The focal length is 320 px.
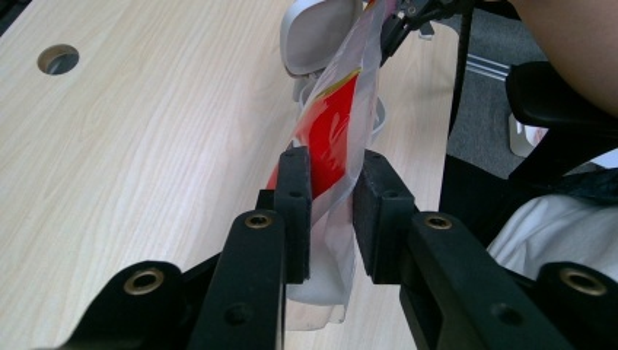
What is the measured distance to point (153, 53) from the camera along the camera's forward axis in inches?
16.64

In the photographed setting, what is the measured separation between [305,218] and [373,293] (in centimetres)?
28.6

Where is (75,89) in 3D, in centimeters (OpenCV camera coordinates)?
(-29.2, -10.7, 39.3)

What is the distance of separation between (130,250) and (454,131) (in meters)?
1.098

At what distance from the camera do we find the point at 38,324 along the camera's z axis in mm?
299

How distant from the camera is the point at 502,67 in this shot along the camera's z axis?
126.7 centimetres

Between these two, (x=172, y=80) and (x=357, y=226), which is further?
(x=172, y=80)

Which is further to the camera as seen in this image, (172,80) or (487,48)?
(487,48)

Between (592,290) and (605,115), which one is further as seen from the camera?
(605,115)

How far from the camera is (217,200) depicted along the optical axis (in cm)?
35.8

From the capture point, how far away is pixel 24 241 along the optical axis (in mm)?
324

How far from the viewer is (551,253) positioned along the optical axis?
343 millimetres

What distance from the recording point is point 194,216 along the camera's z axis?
0.349 metres

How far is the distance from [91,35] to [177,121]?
0.184 metres

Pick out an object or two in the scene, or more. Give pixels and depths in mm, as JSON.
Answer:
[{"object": "pouch", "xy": [331, 137], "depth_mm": 112}]

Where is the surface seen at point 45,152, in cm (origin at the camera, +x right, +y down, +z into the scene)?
(-30.2, -2.6, 36.0)

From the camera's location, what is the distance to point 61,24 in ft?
1.402

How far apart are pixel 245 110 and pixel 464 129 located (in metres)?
0.986
